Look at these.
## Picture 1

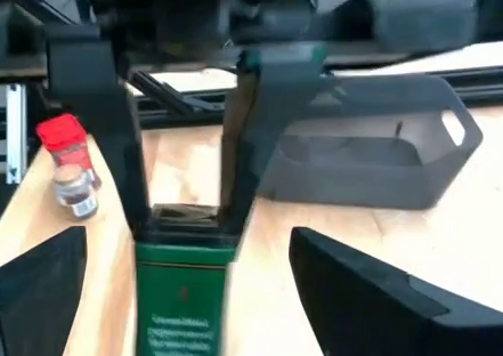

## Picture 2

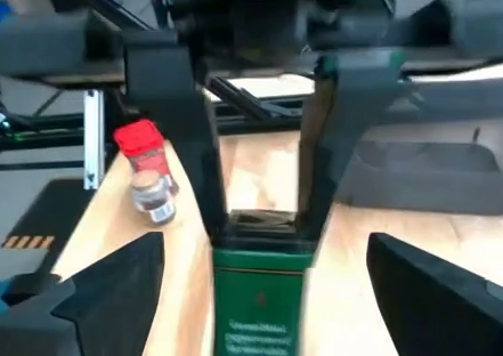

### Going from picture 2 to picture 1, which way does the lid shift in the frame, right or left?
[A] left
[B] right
[A]

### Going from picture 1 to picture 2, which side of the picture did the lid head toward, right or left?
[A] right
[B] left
[A]

